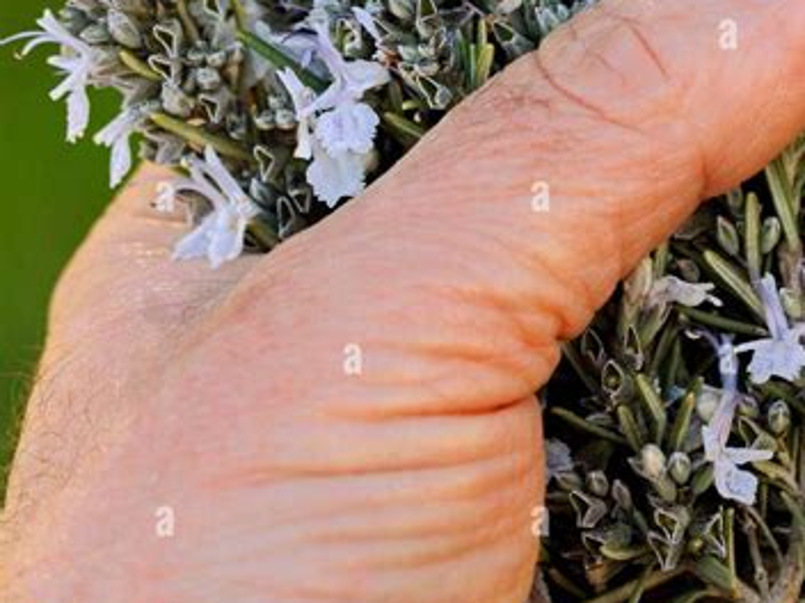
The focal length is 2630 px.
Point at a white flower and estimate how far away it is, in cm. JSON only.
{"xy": [335, 122], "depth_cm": 28.2}
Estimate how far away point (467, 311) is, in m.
0.278
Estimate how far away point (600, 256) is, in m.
0.281
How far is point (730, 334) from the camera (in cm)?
29.4
